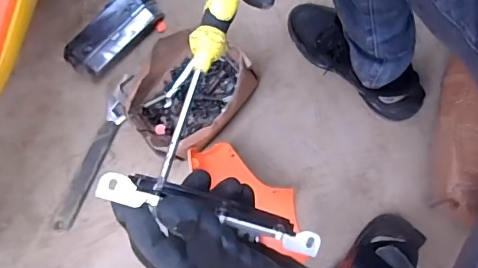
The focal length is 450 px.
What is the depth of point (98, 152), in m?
0.79
